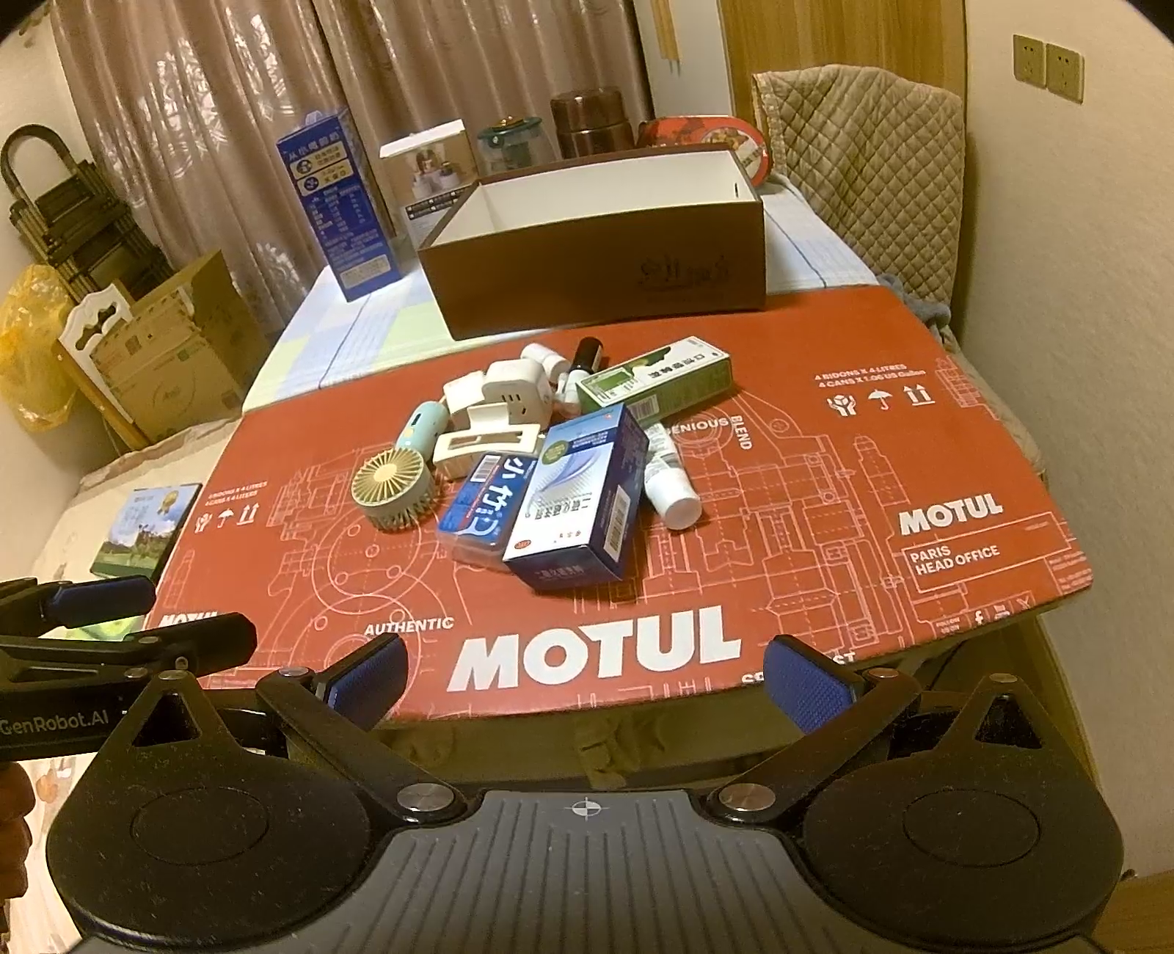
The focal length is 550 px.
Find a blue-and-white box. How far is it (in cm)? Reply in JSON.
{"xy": [577, 521], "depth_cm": 31.3}
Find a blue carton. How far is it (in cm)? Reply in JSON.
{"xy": [323, 157], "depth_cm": 55.9}
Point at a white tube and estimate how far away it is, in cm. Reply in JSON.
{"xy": [670, 492], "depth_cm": 35.0}
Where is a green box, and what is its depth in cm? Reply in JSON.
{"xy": [687, 372], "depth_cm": 40.9}
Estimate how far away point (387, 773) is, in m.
0.06
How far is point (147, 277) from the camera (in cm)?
140.3
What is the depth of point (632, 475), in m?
0.36
